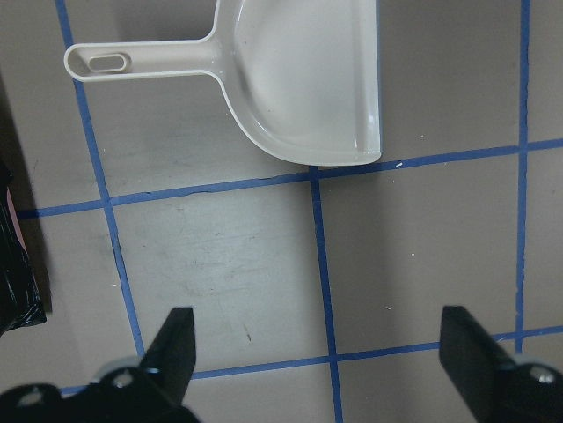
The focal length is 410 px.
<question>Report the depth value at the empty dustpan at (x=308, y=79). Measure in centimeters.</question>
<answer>It's about 43.9 centimeters away.</answer>
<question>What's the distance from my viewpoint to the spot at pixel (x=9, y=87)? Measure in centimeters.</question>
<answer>Roughly 43.8 centimeters.</answer>
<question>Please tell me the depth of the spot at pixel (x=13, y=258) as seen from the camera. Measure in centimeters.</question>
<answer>Depth: 45.1 centimeters.</answer>
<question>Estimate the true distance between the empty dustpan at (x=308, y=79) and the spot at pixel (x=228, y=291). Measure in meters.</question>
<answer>That's roughly 0.264 meters.</answer>
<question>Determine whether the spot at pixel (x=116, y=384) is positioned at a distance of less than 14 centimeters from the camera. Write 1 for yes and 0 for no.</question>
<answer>1</answer>
